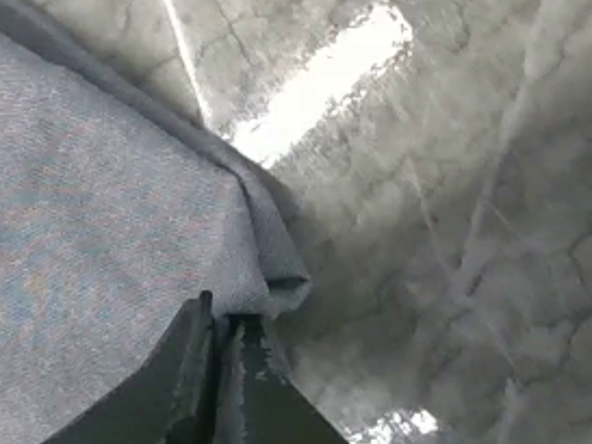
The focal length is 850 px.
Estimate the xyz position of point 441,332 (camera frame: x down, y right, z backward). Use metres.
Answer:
(0.019, 0.025, -0.146)

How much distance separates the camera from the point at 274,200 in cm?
15.0

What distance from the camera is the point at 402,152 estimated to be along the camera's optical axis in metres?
0.141

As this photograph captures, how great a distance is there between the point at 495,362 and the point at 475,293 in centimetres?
1.3

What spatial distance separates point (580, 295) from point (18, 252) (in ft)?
0.322

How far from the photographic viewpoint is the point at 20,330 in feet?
0.519

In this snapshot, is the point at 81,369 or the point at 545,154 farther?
the point at 81,369

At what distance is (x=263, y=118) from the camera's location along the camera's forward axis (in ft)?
0.483

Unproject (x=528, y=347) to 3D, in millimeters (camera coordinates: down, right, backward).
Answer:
(21, 38, -142)

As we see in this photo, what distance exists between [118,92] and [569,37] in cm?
7.6

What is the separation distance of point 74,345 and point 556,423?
0.283 ft

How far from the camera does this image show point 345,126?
14.3 cm

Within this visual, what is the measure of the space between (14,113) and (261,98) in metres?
0.044

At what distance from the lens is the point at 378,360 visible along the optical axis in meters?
0.151

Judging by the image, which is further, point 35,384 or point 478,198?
point 35,384

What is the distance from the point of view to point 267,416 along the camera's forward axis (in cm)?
9.2

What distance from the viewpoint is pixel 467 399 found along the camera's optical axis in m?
0.148

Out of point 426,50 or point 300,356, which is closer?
point 426,50

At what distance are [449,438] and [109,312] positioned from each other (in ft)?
0.213

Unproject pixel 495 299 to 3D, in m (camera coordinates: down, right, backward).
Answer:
(0.013, 0.033, -0.142)

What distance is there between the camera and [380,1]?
0.136 m
